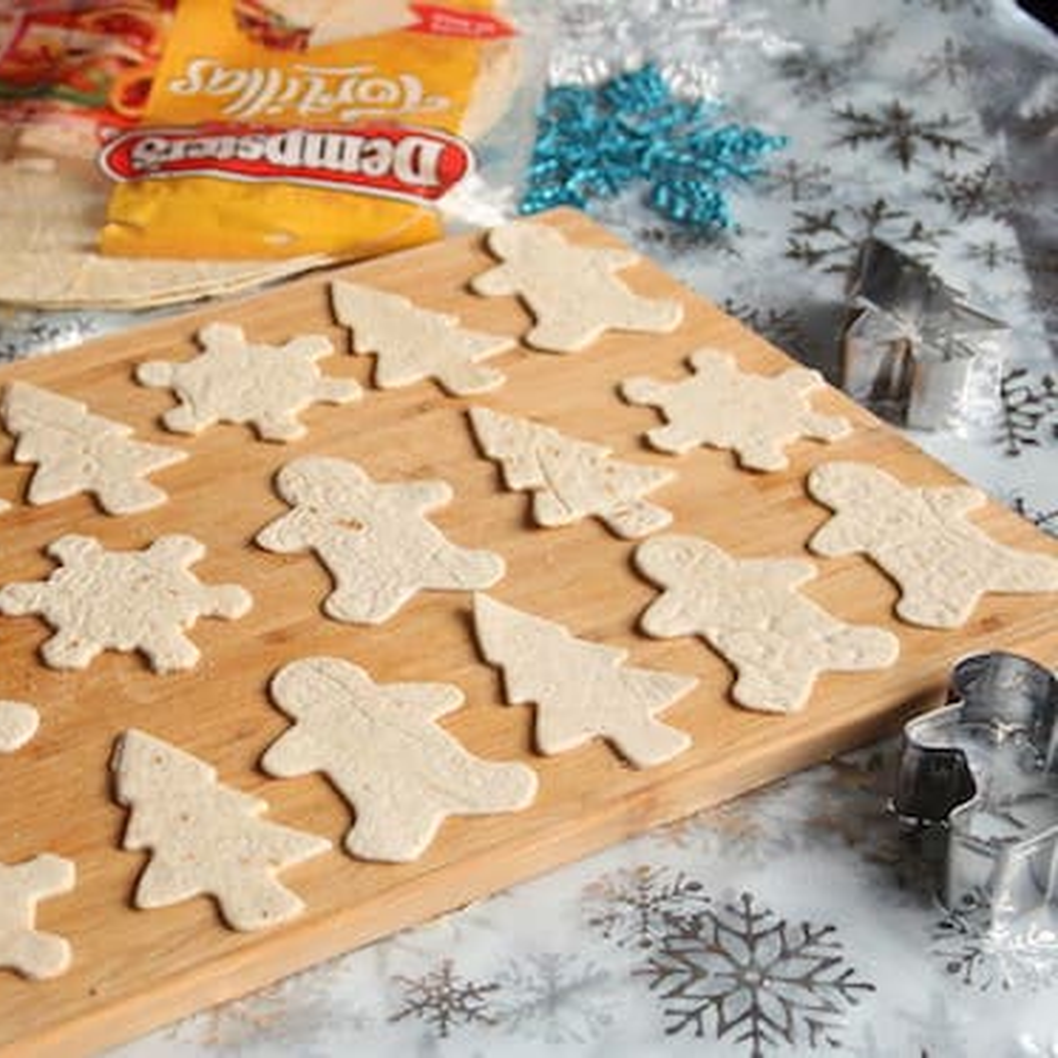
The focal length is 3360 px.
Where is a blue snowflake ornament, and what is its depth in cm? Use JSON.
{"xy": [642, 148], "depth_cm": 129.8}
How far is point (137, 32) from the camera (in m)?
1.348
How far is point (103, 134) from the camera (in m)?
1.293
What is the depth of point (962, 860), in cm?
94.0
